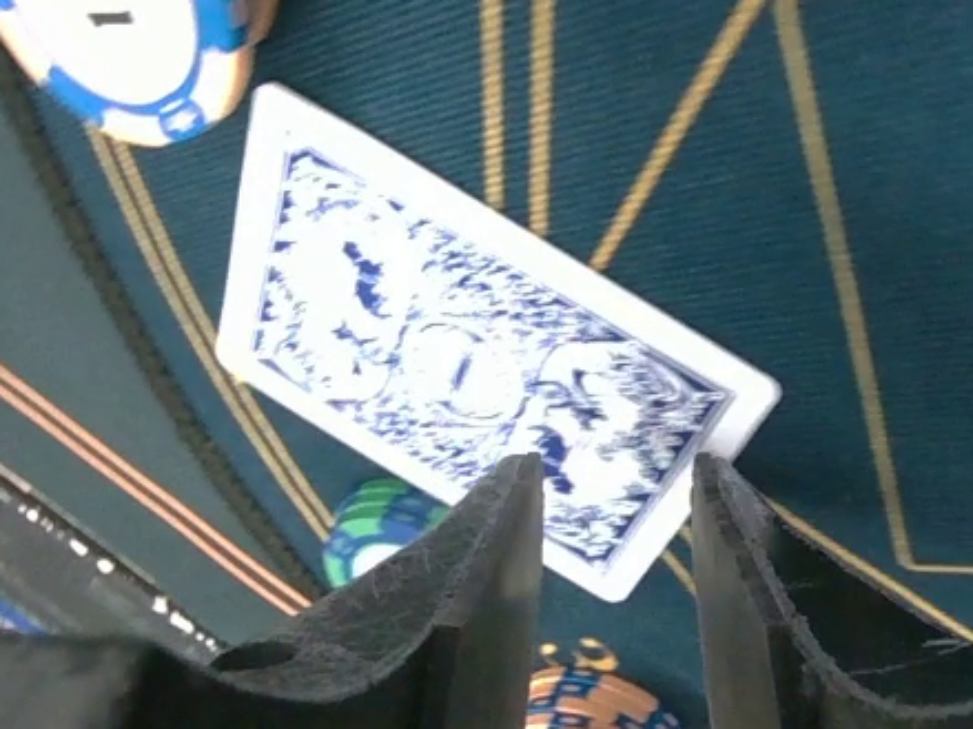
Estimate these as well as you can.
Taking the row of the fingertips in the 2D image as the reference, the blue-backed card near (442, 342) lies above it.
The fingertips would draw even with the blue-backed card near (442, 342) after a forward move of 1.1 inches.
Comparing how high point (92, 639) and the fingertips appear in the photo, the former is lower.
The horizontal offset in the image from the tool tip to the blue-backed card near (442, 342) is 1.1 inches left.
